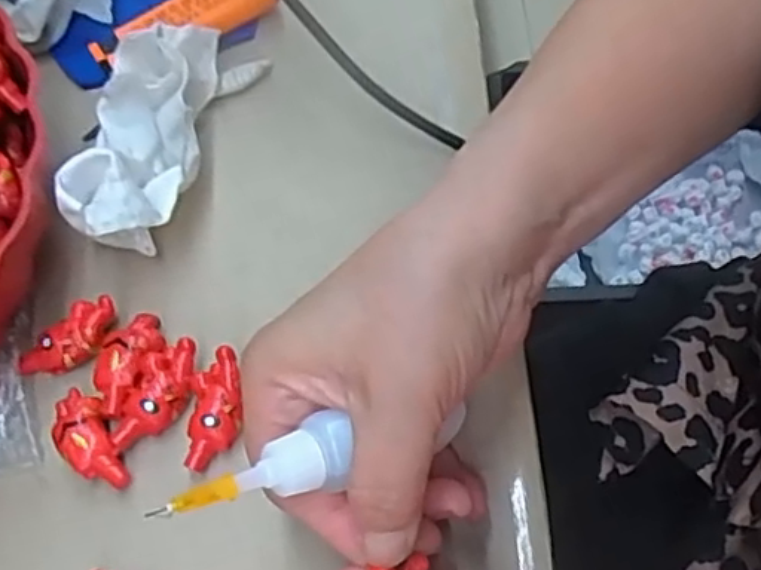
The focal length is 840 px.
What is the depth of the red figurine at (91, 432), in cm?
28.9
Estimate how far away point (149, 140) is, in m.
0.309
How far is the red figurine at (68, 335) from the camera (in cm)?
30.4
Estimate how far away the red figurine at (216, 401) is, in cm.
28.9
